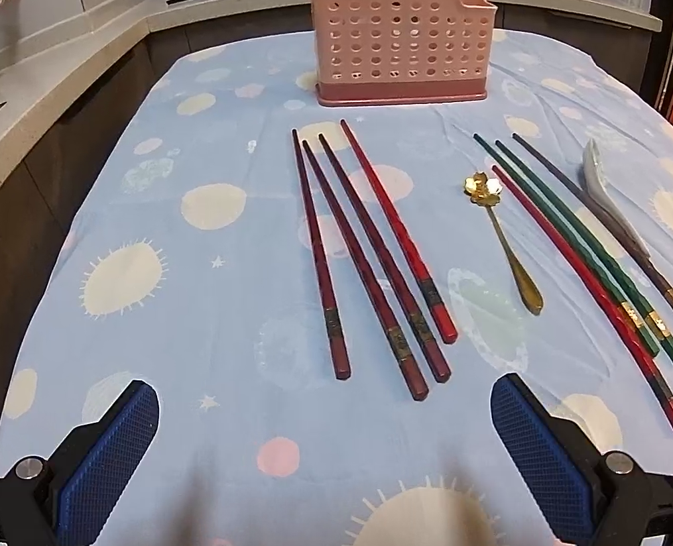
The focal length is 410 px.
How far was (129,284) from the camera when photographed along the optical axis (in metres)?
0.239

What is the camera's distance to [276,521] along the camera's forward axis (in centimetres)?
14.6

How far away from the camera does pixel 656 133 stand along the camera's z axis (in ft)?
1.168

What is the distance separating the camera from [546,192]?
27.8 centimetres

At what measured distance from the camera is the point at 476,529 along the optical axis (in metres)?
0.138

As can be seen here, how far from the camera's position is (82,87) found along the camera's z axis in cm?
46.8

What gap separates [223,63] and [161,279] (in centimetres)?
40.1

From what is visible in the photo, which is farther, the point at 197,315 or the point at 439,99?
the point at 439,99

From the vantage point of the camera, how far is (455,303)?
0.715 feet

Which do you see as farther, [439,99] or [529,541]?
[439,99]

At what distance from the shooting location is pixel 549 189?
279 millimetres

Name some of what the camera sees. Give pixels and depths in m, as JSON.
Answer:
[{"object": "white ceramic spoon", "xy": [609, 201], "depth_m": 0.260}, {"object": "dark brown chopstick", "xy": [635, 247], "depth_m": 0.237}, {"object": "long red chopstick", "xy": [607, 300], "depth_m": 0.207}, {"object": "pink perforated utensil holder", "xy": [400, 36], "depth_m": 0.333}, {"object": "gold flower spoon", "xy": [525, 286], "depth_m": 0.220}]

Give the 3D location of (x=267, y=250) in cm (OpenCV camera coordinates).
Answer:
(-4.3, -1.4, 25.2)

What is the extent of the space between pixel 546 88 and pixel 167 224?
0.446 metres

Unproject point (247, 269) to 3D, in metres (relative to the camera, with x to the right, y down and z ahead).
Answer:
(-0.053, -0.002, 0.242)

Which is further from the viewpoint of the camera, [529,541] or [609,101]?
[609,101]

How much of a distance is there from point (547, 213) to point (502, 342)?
118mm
